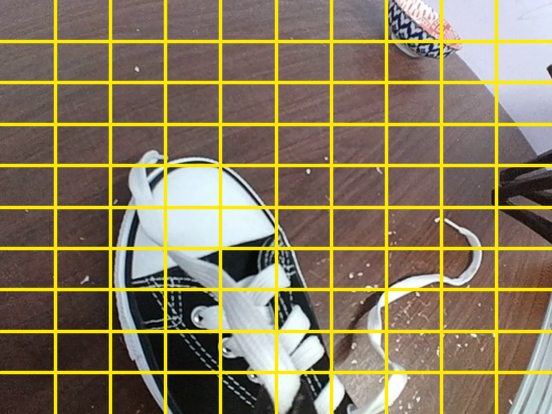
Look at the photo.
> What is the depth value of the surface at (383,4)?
~45.4 cm
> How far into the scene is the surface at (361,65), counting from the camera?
~32.6 cm
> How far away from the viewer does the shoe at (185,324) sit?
~12.6 cm
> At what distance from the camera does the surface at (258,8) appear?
~31.3 cm
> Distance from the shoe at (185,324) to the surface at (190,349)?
~1.1 cm
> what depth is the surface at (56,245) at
~15.1 cm
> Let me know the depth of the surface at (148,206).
~13.8 cm
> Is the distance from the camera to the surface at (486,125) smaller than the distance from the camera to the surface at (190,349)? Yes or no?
no
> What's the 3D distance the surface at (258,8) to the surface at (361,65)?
~12.8 cm
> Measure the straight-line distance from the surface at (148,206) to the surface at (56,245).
~6.8 cm
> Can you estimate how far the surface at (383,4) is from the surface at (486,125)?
~25.7 cm
